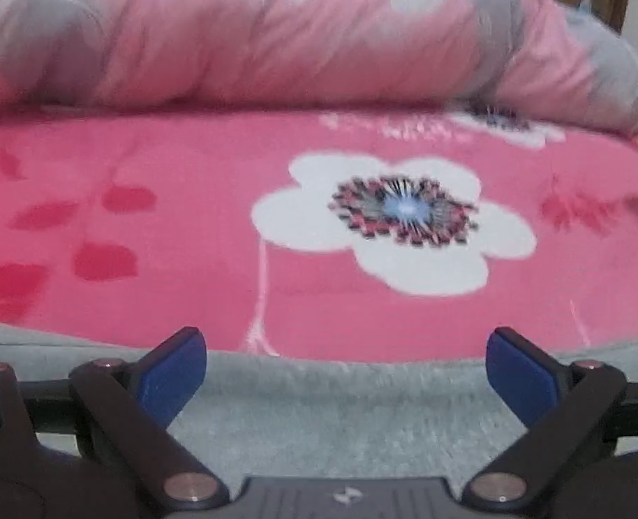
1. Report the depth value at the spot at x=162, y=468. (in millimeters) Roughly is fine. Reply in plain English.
The camera is 68mm from the spot at x=162, y=468.
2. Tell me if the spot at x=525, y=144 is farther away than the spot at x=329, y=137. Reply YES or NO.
YES
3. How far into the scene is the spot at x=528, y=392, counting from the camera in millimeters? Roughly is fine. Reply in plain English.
Roughly 111mm.
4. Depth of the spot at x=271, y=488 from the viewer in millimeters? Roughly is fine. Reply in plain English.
Its depth is about 65mm.
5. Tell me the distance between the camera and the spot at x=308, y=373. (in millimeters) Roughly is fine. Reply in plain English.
Close to 221mm.
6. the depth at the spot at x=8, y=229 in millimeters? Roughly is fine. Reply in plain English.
The camera is 320mm from the spot at x=8, y=229.
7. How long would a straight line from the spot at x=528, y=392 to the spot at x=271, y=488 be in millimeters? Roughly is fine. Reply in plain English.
About 71mm apart.
